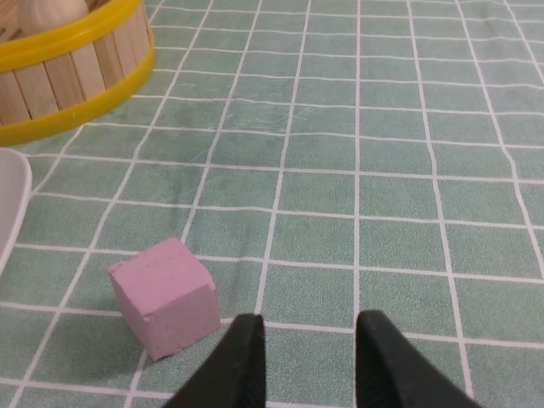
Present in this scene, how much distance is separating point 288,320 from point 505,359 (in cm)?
10.3

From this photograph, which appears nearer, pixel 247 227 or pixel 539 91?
pixel 247 227

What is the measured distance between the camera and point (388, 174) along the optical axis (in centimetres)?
35.6

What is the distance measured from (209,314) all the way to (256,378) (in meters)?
0.160

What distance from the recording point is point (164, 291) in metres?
0.239

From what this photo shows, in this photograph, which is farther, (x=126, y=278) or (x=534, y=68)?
(x=534, y=68)

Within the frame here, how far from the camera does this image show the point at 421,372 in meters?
0.087

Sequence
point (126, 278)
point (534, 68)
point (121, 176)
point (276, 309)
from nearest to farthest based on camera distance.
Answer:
point (126, 278) → point (276, 309) → point (121, 176) → point (534, 68)

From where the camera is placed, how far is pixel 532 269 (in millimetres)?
290

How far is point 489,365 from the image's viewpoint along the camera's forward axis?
0.248 metres

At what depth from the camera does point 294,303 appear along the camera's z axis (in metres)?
0.278

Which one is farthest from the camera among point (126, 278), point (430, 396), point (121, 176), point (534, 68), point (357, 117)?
point (534, 68)

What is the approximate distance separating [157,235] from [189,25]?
0.286 metres

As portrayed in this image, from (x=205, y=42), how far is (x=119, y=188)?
8.23 inches

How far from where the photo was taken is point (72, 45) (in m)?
0.370

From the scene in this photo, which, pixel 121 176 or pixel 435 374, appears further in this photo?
pixel 121 176

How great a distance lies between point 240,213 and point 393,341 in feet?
0.778

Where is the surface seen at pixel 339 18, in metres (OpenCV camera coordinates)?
(0.066, -0.183, 0.540)

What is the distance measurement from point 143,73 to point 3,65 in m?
0.116

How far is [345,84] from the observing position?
44.5 centimetres

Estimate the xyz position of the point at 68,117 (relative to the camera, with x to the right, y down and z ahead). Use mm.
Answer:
(-144, -61, 394)

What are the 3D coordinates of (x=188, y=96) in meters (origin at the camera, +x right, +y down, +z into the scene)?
(-0.066, -0.085, 0.434)

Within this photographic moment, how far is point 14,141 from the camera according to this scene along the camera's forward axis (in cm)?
38.4
